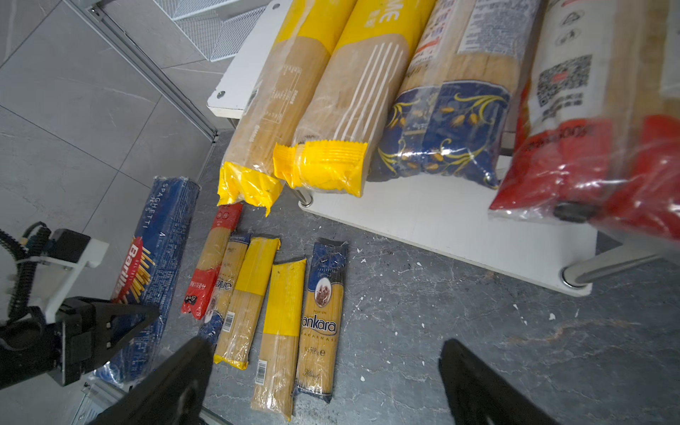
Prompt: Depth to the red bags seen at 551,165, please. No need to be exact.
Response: About 12 centimeters.

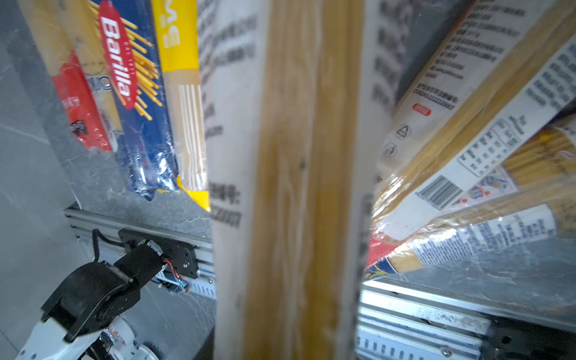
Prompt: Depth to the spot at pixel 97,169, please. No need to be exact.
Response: About 39 centimeters.

